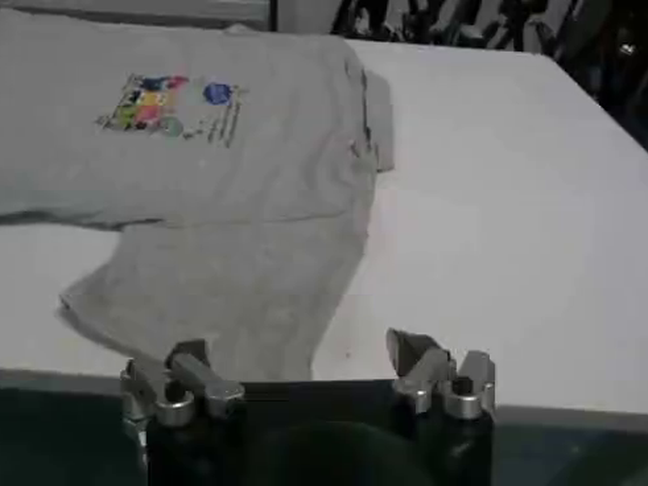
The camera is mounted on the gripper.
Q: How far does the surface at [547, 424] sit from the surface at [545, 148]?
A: 12.9 inches
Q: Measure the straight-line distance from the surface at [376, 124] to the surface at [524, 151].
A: 6.4 inches
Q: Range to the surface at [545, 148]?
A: 19.8 inches
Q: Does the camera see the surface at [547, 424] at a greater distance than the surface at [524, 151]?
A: no
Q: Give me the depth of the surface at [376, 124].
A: 19.7 inches
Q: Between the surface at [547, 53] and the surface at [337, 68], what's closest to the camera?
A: the surface at [337, 68]
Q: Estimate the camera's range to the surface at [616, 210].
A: 16.9 inches
